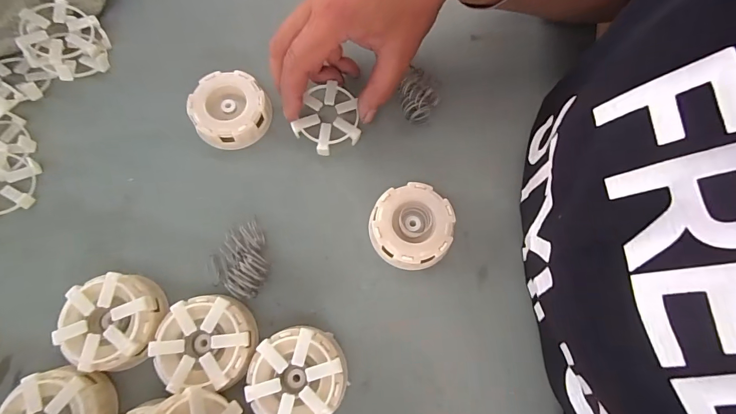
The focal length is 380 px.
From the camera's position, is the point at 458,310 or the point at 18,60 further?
the point at 18,60

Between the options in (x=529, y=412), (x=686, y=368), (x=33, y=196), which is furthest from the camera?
(x=33, y=196)

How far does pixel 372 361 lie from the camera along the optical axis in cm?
27.2

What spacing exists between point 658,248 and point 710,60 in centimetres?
8.2

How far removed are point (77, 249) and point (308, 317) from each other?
182 millimetres

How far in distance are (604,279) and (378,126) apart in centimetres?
20.1

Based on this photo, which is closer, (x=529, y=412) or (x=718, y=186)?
(x=718, y=186)

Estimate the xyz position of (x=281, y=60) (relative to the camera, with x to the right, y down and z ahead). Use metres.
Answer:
(-0.063, -0.106, 0.278)

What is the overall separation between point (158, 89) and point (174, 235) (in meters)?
0.129

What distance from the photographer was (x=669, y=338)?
0.511 feet

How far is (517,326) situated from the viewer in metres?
0.274

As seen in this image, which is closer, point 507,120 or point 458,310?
point 458,310

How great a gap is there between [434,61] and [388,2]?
105 mm

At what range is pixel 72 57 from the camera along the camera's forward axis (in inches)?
12.47

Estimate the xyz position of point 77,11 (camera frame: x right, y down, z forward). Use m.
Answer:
(-0.247, -0.166, 0.326)

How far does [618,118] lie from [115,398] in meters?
0.336

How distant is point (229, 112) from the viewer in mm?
311

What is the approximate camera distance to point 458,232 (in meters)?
0.302

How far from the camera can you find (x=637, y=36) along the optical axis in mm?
207

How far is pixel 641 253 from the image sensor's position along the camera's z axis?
173 millimetres

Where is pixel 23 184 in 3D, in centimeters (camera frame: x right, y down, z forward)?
(-26.4, -1.7, 29.4)

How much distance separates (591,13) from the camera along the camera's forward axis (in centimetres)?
33.8

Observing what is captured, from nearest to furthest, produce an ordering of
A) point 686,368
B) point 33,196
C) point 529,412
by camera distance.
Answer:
point 686,368, point 529,412, point 33,196
